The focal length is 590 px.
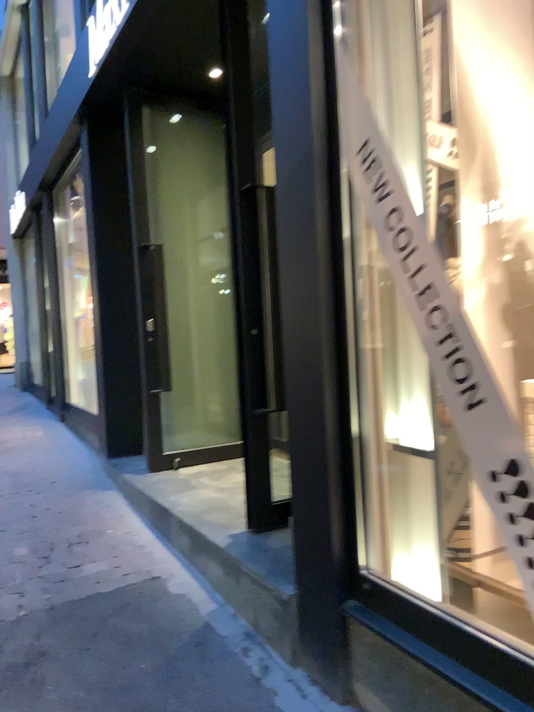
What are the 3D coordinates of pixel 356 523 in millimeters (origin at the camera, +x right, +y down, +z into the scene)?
(299, 580, 1969)

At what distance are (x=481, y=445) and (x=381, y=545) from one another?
676mm

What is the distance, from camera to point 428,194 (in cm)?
238

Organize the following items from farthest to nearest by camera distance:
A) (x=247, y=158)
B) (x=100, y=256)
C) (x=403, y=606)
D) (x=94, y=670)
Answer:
(x=100, y=256) → (x=247, y=158) → (x=94, y=670) → (x=403, y=606)

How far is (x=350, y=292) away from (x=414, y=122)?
1.64m

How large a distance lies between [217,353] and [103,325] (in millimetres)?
986

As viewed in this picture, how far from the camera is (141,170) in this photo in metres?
4.03

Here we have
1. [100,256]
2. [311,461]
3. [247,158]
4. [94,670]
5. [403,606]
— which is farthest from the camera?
[100,256]

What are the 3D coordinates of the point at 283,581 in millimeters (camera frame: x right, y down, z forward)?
(63, 814, 2072)

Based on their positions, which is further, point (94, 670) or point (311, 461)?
point (94, 670)

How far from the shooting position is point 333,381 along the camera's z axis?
1877 millimetres

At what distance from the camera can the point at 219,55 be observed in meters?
3.06

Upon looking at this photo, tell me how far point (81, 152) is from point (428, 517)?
3.98 m

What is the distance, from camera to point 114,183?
4.55m

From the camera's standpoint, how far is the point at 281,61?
1.94m

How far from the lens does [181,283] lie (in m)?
4.32

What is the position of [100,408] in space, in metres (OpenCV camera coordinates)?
(-1.30, 0.48, 4.66)

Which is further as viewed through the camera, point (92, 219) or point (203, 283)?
point (92, 219)

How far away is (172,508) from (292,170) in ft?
6.29

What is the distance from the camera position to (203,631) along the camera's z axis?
2.23 m

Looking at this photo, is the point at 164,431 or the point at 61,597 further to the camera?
the point at 164,431

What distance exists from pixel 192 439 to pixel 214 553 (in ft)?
5.96

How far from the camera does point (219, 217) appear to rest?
14.7 ft
